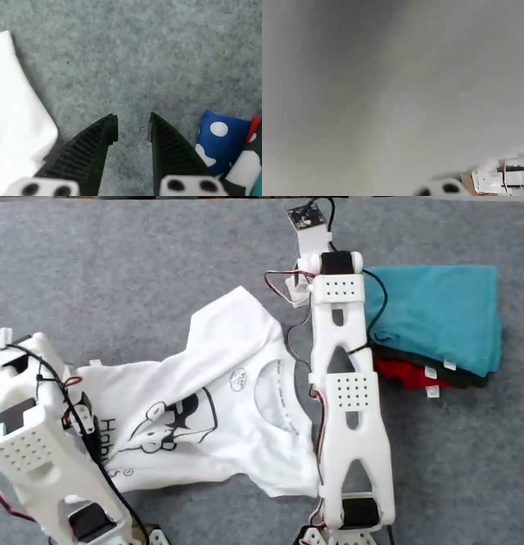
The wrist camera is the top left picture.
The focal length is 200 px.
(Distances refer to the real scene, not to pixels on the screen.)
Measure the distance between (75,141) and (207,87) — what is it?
99 mm

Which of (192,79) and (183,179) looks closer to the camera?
(183,179)

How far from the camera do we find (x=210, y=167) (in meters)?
0.14

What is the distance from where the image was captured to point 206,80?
14.3 cm

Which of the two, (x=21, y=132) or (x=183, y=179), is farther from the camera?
(x=21, y=132)

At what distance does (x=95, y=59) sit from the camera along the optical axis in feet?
0.45

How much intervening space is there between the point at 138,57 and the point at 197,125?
6.6 centimetres

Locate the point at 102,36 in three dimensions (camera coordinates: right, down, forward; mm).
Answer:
(-20, -42, 135)

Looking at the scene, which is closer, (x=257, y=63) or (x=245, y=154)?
(x=245, y=154)

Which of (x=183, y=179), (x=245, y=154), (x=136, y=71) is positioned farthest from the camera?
(x=136, y=71)

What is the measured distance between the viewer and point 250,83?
145 mm

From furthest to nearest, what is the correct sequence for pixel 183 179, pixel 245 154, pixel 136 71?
pixel 136 71, pixel 245 154, pixel 183 179

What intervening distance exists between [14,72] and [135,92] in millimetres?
84

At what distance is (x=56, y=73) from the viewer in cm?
13.7

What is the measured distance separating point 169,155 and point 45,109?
0.09 metres

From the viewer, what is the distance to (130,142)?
147 millimetres

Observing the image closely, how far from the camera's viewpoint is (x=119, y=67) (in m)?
0.14

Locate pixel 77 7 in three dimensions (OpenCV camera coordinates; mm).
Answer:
(-36, -61, 131)

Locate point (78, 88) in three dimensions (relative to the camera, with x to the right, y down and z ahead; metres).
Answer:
(-0.037, -0.007, 0.139)

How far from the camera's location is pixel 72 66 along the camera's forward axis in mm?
137

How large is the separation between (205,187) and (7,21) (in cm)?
15.0

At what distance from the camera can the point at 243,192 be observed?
0.356 feet

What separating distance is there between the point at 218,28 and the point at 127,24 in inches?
2.52
